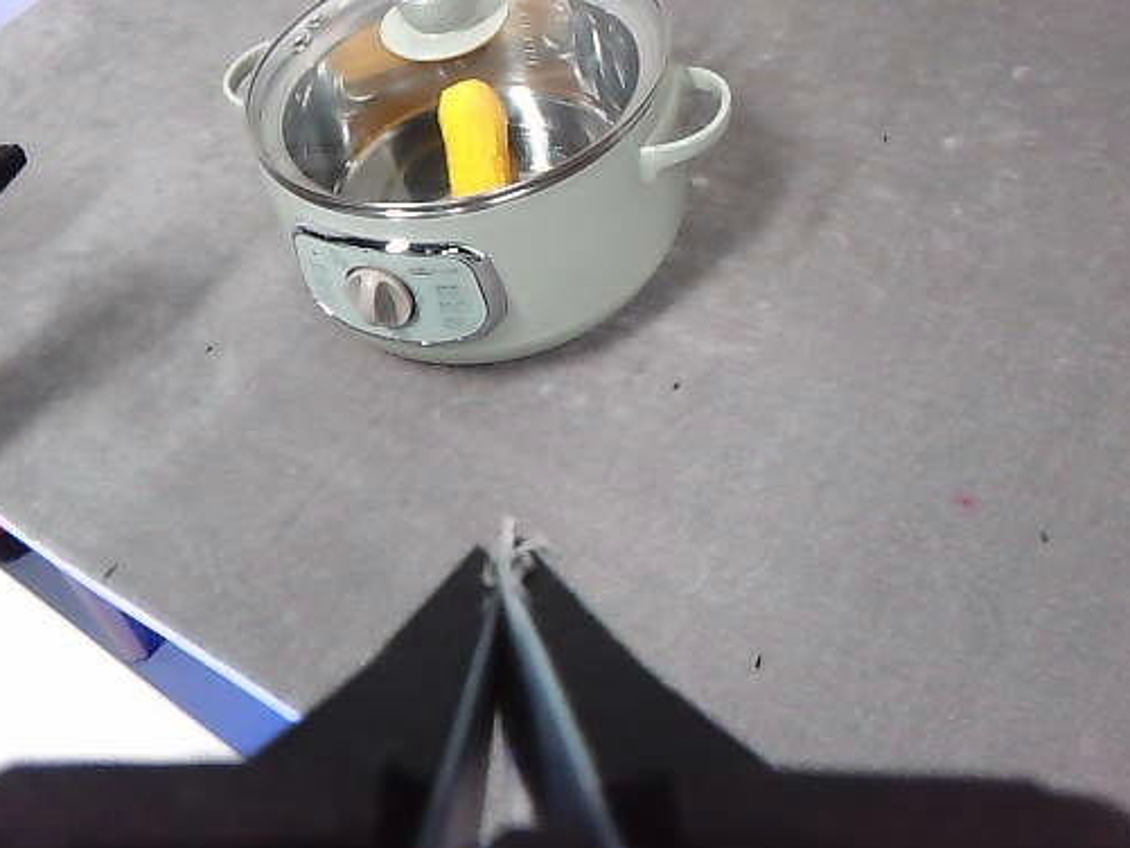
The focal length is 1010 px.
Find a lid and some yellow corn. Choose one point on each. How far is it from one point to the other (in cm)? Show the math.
Lid: pixel (551, 25), depth ≈ 60.6 cm
Yellow corn: pixel (472, 111), depth ≈ 60.3 cm
Offset across the image ≈ 7.0 cm
Depth offset = 60.6 - 60.3 = 0.3 cm
Straight-line distance = √(offset across the image² + depth offset²) = √(7.0² + 0.3²) = 7.0 cm
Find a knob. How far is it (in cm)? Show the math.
Position in the image: (382, 298)
Edge pixels: (352, 270), (406, 324)
Span in pixels = √((406 - 352)² + (324 - 270)²) = 76 px
Actual span ≈ 3.9 cm
Distance = focal length × actual span / span in pixels = 1010 × 3.9 / 76 = 51.8 cm
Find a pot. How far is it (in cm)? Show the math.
Position in the image: (440, 274)
Edge pixels: (292, 244), (665, 58)
Span in pixels = √((665 - 292)² + (244 - 58)²) = 417 px
Actual span ≈ 21.8 cm
Distance = focal length × actual span / span in pixels = 1010 × 21.8 / 417 = 52.8 cm
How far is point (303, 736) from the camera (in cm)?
8.3
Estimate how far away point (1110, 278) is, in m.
0.555
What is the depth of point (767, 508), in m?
0.509
